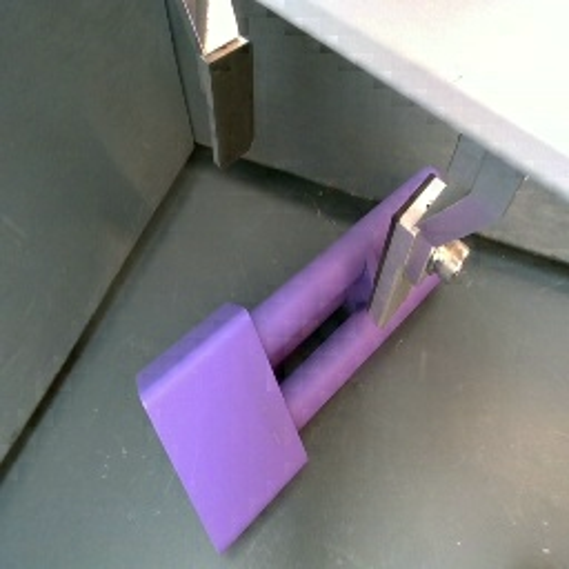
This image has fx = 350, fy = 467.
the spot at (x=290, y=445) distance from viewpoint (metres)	0.128
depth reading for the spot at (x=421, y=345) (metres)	0.173
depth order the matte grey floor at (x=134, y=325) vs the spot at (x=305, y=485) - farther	matte grey floor at (x=134, y=325)
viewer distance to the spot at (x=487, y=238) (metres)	0.192
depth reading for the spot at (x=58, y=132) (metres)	0.175
